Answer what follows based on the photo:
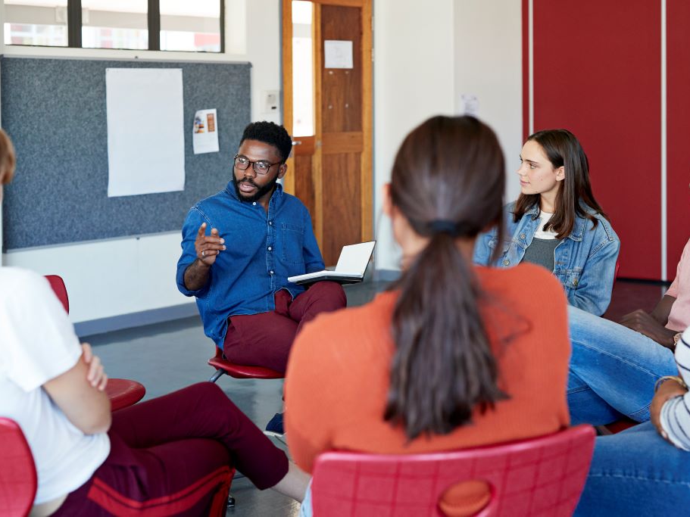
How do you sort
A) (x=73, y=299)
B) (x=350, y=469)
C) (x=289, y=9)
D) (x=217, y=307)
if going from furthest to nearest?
1. (x=289, y=9)
2. (x=73, y=299)
3. (x=217, y=307)
4. (x=350, y=469)

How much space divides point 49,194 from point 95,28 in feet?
3.01

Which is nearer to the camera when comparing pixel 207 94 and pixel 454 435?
pixel 454 435

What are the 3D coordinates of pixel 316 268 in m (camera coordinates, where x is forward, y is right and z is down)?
(3.11, -0.10, 0.03)

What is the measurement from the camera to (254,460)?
1834 mm

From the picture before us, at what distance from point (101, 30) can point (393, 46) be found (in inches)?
87.1

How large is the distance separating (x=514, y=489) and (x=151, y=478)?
65 centimetres

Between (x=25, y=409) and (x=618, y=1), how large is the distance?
5710 mm

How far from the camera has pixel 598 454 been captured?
1634 millimetres

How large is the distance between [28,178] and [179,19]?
133cm

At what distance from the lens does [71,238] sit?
15.5 feet

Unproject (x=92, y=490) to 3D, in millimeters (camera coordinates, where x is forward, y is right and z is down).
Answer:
(1491, -412, 378)

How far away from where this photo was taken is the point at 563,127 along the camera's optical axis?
259 inches

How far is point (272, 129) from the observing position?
301 cm

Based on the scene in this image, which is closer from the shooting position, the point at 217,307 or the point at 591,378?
the point at 591,378

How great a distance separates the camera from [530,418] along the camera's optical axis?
1.27 metres

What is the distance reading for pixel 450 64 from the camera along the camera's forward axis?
609cm

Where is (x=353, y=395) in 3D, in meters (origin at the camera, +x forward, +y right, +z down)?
(1.20, 0.01, 0.18)

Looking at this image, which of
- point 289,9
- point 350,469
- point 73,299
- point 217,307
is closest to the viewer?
point 350,469

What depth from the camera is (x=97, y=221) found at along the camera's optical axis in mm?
4830

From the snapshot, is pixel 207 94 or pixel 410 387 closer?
pixel 410 387

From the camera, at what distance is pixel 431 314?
46.3 inches

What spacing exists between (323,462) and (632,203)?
559 cm
